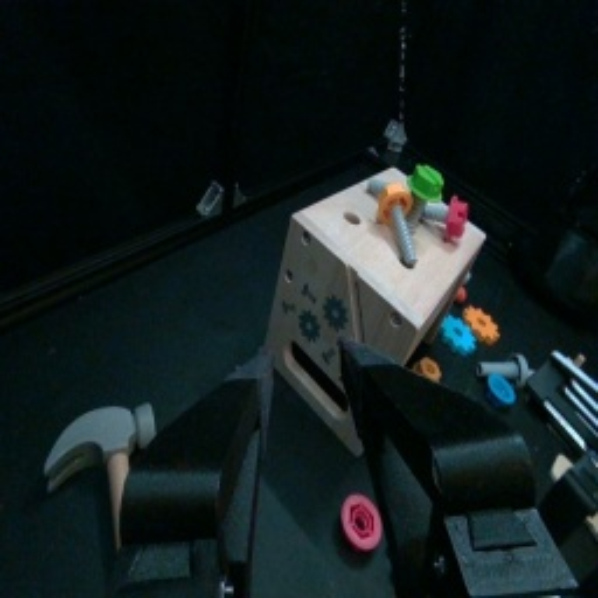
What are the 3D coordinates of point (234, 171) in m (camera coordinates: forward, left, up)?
(0.448, 0.080, 0.119)

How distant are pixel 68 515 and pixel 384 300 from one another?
229 millimetres

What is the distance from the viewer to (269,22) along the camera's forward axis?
40.4 cm

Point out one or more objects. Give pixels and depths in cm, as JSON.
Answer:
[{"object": "box", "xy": [374, 281], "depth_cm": 26.0}]

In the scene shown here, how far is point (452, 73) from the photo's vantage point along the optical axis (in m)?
0.720

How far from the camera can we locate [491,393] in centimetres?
39.3

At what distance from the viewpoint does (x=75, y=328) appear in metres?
0.313

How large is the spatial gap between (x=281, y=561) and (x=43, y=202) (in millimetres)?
279

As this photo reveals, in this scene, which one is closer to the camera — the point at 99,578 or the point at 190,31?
the point at 99,578

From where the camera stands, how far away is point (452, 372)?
16.07 inches

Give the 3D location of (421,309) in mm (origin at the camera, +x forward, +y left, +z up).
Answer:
(253, -84, -4)

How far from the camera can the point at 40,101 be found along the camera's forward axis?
0.266 metres

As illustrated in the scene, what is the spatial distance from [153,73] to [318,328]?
22.6cm

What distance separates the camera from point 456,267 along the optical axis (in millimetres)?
303

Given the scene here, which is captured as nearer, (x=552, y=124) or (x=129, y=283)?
(x=129, y=283)

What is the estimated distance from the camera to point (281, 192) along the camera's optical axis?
53.2 centimetres

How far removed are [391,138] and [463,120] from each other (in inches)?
5.73
